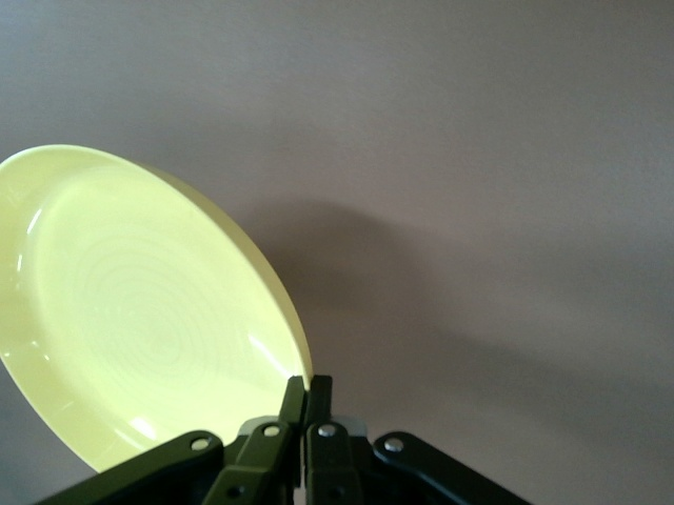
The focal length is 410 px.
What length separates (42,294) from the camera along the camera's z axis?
0.205 metres

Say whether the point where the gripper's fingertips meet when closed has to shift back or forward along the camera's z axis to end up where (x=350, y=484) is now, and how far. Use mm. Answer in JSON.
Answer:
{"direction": "back", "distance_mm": 74}

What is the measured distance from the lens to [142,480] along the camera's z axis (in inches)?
3.77

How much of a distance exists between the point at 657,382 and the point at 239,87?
12.75 inches

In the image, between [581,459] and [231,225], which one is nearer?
[231,225]

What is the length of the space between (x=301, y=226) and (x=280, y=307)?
14.9cm

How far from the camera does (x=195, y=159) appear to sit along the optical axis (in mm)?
297

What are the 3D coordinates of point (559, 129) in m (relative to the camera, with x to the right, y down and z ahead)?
(0.123, -0.070, 0.227)

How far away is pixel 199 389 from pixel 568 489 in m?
0.258

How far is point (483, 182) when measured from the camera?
245 millimetres

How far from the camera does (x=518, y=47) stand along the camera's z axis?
22.3 cm

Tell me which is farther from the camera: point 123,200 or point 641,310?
point 641,310

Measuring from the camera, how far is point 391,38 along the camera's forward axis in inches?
9.47

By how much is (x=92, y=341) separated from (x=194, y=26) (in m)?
0.211

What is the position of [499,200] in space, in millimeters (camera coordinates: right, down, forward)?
(96, -32, 245)

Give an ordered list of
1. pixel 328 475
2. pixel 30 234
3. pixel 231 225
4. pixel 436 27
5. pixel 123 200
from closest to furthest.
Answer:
pixel 328 475
pixel 231 225
pixel 123 200
pixel 30 234
pixel 436 27

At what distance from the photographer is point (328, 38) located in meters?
0.251

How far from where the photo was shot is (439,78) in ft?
0.781

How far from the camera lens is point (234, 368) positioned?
0.184 meters

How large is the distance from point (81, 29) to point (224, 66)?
12.2 centimetres

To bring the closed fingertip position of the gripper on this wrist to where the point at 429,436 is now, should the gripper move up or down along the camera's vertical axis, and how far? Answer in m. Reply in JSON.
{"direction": "down", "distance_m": 0.074}

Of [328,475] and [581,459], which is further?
[581,459]

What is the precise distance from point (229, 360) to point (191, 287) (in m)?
0.037

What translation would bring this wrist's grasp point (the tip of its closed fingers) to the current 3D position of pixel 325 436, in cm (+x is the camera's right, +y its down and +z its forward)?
(0.7, -0.8, -4.9)

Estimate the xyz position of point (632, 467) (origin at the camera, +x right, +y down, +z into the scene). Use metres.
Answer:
(0.189, 0.138, 0.261)

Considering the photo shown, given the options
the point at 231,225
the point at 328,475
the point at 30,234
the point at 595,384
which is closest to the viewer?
the point at 328,475

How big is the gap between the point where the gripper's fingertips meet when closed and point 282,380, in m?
0.018
